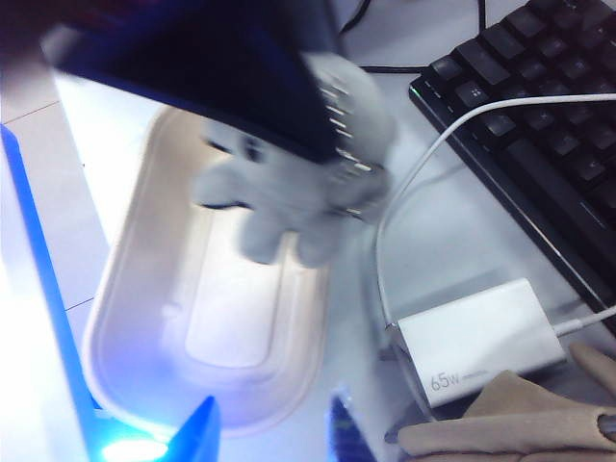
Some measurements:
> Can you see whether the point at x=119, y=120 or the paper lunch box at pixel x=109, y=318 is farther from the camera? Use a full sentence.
From the camera's viewpoint, the farther of the point at x=119, y=120 and the paper lunch box at pixel x=109, y=318 is the point at x=119, y=120.
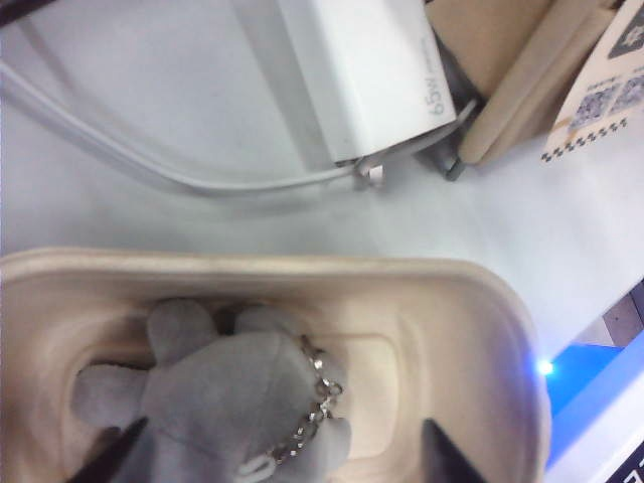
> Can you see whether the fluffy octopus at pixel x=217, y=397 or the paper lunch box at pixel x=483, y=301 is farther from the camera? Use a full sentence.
From the camera's viewpoint, the farther of the fluffy octopus at pixel x=217, y=397 and the paper lunch box at pixel x=483, y=301 is the paper lunch box.
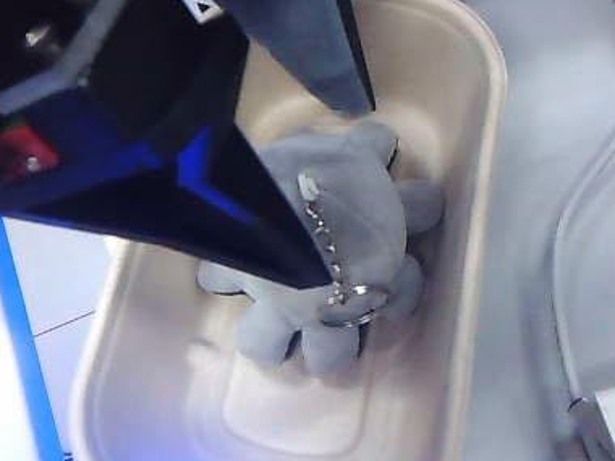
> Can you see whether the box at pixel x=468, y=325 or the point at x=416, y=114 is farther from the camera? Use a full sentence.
From the camera's viewpoint, the farther of the box at pixel x=468, y=325 and the point at x=416, y=114 is the point at x=416, y=114.
